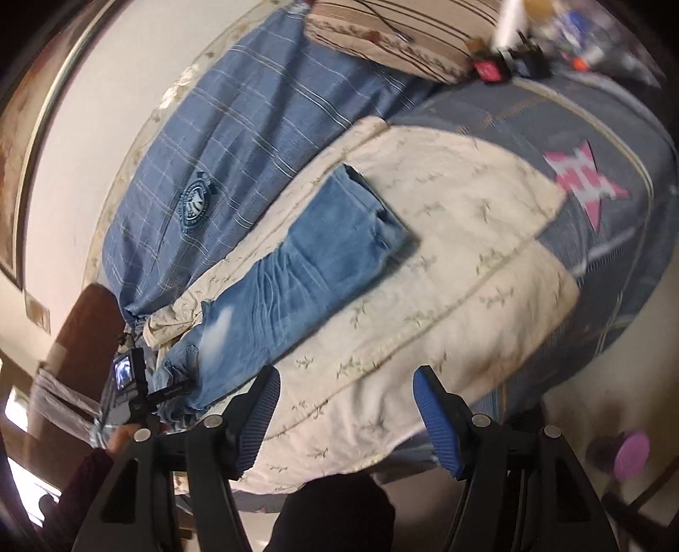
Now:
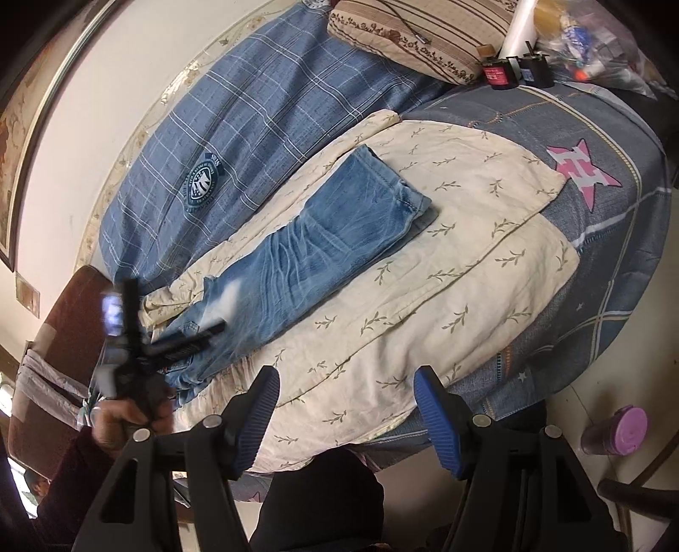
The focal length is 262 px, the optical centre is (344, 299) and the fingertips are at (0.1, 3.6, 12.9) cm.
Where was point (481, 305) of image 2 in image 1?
[462, 351]
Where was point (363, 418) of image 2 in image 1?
[345, 454]
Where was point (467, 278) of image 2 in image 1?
[447, 321]
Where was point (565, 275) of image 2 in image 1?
[561, 312]
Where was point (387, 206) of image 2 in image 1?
[365, 235]
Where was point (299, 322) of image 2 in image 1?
[282, 359]
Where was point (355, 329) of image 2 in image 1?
[331, 373]
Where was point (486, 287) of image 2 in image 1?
[469, 331]
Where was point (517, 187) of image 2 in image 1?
[508, 207]
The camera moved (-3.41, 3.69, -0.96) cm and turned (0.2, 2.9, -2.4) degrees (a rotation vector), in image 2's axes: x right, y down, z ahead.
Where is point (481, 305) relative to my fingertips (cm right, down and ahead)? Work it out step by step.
In image 1: (462, 351)
Lens distortion: too large to triangulate
Depth ≈ 18.7 cm
Right of the camera ≈ 10.9 cm
Down from the camera ≈ 0.5 cm
From the fingertips = (right, down, depth) - fingertips = (10.9, 0.5, 18.7) - (0.1, 3.6, 12.9) = (10.8, -3.1, 5.8) cm
Is that point where the fingertips would close? no
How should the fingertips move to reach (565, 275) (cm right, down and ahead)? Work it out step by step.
In image 1: (561, 312)
Lens distortion: too large to triangulate
Depth ≈ 16.2 cm
Right of the camera ≈ 18.8 cm
Down from the camera ≈ -2.0 cm
From the fingertips = (right, down, depth) - fingertips = (18.8, -2.0, 16.2) - (0.1, 3.6, 12.9) = (18.7, -5.6, 3.3) cm
Is that point where the fingertips would close? no
